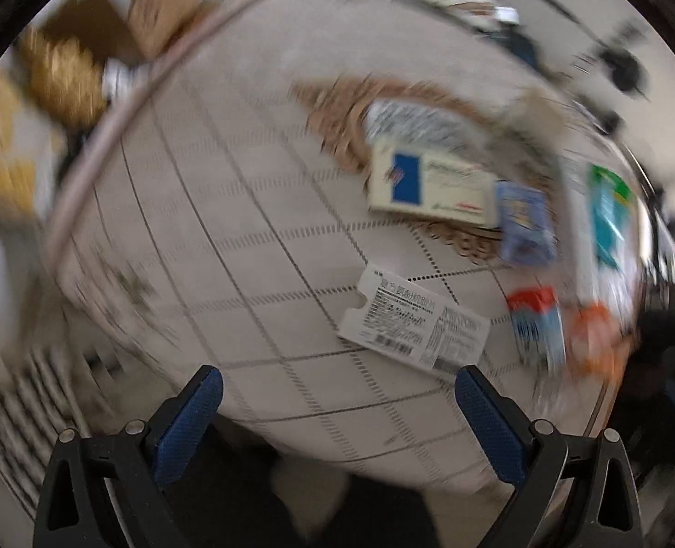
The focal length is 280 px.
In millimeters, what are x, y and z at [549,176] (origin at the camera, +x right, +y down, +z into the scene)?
(258, -122, 258)

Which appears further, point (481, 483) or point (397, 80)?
point (397, 80)

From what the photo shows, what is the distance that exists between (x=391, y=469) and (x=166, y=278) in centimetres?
26.6

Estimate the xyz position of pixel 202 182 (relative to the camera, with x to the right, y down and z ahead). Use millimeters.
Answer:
(-123, -85, 230)

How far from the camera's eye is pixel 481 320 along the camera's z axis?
230 millimetres

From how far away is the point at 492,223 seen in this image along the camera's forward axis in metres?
0.242

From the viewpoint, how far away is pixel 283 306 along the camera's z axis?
0.222 meters

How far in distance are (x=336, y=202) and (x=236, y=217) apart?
0.086m

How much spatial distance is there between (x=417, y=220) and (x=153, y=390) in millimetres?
549

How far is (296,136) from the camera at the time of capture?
241 millimetres

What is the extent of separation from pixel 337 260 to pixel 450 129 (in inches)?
7.34

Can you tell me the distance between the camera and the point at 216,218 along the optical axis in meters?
0.227

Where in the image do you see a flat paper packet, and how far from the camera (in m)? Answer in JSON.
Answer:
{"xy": [414, 327], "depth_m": 0.226}

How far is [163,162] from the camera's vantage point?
23.0 cm

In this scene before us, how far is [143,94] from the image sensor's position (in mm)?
228

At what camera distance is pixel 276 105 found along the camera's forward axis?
0.244m
